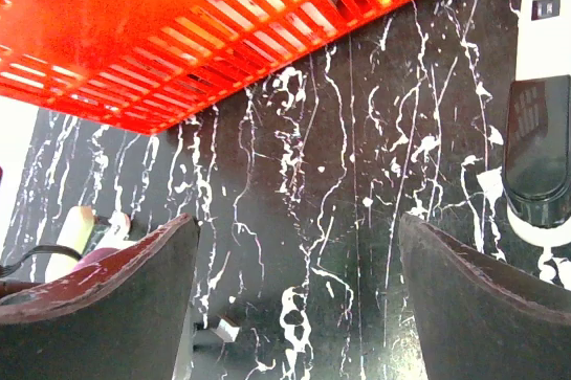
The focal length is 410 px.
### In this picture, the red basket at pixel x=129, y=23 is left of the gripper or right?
left

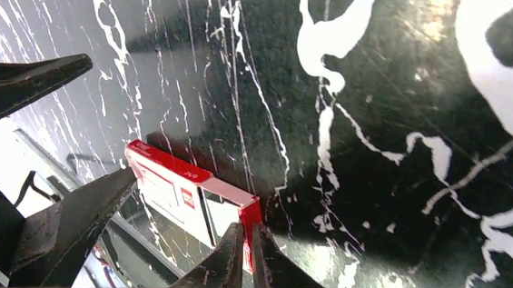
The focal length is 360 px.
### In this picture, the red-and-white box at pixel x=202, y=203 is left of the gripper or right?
left

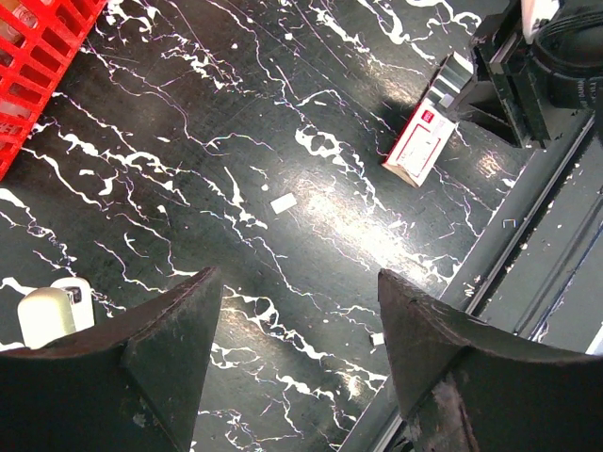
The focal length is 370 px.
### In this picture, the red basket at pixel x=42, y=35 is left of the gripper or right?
left

